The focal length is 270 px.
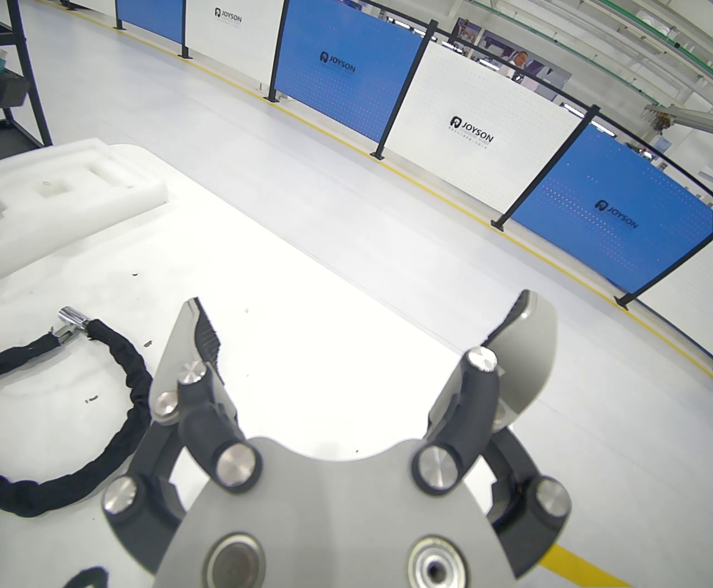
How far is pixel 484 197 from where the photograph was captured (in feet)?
8.093

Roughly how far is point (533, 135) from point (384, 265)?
183.4cm

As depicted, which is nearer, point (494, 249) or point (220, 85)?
point (494, 249)

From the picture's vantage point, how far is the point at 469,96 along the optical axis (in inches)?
83.88

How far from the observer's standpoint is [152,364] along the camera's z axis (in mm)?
331

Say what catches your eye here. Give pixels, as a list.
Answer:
- chain [128, 362]

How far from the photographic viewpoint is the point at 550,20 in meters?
2.688

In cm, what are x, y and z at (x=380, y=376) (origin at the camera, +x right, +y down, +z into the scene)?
(6.4, 15.1, 42.4)

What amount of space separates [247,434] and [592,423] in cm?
186.3

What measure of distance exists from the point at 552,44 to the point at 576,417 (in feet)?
13.298

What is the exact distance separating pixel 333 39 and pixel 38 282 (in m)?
2.974

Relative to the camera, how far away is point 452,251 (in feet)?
6.312

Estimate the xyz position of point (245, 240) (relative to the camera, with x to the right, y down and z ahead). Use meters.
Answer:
(-0.185, -0.081, 0.523)

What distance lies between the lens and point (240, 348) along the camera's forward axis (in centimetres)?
38.2

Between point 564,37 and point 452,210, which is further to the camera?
point 564,37

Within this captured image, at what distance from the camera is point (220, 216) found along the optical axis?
542mm

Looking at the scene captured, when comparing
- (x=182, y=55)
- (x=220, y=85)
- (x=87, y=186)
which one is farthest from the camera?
(x=182, y=55)

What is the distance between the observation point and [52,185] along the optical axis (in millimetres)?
412
